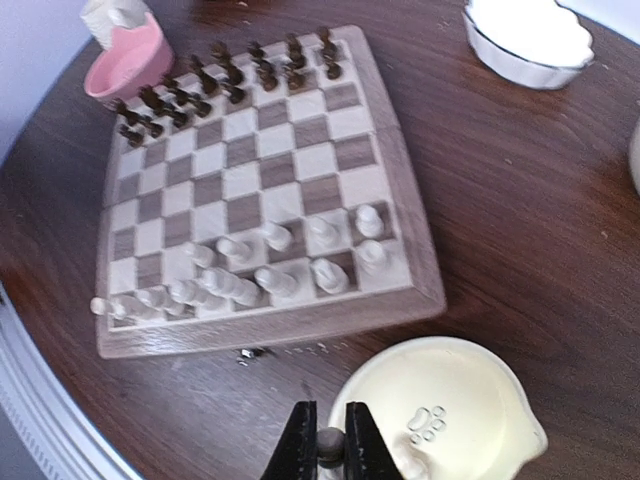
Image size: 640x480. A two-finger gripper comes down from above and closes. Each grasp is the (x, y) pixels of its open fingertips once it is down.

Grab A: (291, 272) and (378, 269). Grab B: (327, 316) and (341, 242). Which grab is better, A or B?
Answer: B

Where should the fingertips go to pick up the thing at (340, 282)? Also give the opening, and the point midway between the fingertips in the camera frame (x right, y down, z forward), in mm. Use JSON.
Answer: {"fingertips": [[329, 244], [335, 313]], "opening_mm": 46, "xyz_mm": [5, 26, 219]}

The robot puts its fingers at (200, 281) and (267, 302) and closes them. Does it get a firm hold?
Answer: Yes

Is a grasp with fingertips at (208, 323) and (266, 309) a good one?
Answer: No

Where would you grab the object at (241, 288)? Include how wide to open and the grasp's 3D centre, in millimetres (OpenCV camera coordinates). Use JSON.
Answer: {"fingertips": [[226, 246], [239, 331]], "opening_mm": 59, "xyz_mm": [-61, 34, 218]}

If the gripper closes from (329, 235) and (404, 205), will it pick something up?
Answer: Yes

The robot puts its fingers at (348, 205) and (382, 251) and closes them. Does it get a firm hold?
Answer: No

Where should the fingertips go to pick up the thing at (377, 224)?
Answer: [[343, 230], [395, 221]]

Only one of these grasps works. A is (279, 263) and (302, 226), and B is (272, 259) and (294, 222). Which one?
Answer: B

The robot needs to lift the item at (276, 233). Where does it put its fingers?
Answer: [[267, 263], [287, 212]]

